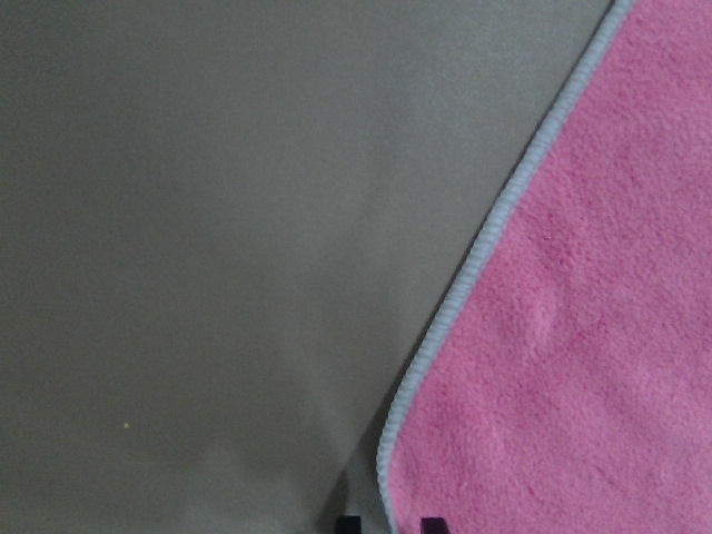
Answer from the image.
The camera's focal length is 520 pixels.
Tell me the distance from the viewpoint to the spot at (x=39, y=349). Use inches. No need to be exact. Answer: 5in
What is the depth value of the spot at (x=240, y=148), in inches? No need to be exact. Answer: 6in
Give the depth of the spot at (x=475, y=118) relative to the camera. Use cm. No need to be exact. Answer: 17cm
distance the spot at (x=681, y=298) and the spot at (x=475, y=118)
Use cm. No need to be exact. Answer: 10cm
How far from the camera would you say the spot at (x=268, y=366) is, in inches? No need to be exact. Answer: 6in
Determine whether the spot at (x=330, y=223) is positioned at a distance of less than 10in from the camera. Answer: yes
